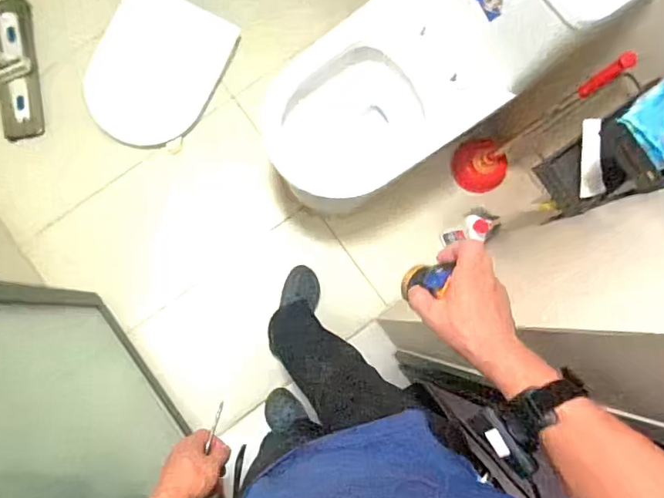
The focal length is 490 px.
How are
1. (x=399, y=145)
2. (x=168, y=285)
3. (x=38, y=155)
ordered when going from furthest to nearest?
1. (x=38, y=155)
2. (x=168, y=285)
3. (x=399, y=145)

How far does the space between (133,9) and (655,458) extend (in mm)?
1690

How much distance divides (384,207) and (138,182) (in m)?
0.751

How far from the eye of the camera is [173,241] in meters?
1.356

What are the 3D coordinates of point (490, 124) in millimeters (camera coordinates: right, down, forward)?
(445, -351, 1497)

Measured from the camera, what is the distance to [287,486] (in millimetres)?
514

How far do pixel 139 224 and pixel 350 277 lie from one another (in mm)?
634

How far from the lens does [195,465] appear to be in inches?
21.83

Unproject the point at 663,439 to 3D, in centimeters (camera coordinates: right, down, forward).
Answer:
(30.9, 18.1, 48.2)

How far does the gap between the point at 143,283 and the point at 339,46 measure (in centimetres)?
80.9

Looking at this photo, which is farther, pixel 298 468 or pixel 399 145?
pixel 399 145

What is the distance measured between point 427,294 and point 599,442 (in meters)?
0.215

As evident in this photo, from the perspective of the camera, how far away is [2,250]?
1813mm

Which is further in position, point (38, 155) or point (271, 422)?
point (38, 155)

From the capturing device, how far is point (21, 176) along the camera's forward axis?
1.626 meters

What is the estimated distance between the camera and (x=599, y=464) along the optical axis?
15.51 inches

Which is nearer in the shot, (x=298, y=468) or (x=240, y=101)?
(x=298, y=468)

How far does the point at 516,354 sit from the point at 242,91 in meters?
1.324

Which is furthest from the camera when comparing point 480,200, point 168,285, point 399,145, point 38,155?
point 38,155

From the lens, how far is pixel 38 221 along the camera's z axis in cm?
165.6

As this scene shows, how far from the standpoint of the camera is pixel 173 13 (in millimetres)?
1555

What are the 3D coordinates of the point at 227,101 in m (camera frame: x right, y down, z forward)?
(-0.334, -0.463, 1.556)

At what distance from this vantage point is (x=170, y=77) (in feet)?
5.042
